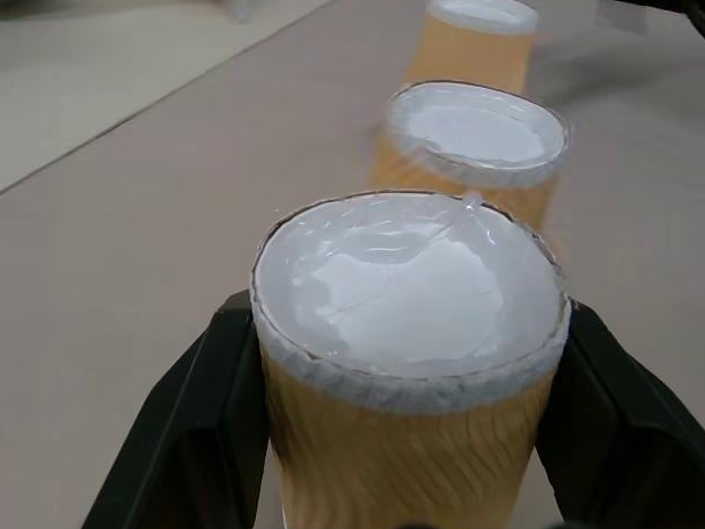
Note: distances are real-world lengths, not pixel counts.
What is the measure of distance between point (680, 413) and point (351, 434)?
4.5 centimetres

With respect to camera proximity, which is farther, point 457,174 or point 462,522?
point 457,174

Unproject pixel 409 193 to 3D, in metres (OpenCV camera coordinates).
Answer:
(0.011, -0.014, 0.090)

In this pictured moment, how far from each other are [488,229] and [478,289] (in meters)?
0.01

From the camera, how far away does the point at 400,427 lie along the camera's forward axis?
0.06 metres

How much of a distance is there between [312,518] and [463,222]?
5.9 centimetres

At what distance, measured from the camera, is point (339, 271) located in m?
0.08

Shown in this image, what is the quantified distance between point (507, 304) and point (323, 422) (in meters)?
0.03

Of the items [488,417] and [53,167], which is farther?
[53,167]

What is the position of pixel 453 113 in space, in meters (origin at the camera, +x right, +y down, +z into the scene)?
(0.029, -0.043, 0.129)

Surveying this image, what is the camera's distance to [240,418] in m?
0.06

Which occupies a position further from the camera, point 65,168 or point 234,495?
point 65,168

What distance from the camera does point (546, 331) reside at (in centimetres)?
6.6

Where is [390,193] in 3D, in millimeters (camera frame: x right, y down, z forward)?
(8, -14, 90)

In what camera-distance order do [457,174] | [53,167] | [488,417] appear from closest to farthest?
[488,417] → [457,174] → [53,167]

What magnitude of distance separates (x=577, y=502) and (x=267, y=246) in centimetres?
6.3

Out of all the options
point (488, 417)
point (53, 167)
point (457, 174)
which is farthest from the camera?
point (53, 167)

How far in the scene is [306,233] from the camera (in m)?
0.08

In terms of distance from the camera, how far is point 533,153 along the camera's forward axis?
0.12m

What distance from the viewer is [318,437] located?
6.6 centimetres

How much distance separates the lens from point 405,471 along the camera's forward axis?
0.06 metres

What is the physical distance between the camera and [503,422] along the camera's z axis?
6.3cm
